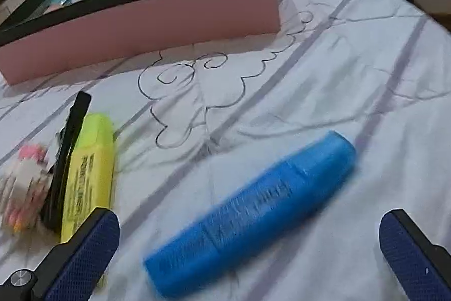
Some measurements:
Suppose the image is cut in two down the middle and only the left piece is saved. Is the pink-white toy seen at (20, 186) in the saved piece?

yes

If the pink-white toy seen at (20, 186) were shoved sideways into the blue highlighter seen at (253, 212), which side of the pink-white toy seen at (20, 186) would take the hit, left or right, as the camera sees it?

right

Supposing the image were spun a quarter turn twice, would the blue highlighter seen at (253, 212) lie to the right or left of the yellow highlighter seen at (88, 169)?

left

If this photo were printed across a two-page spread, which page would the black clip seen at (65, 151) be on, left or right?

left

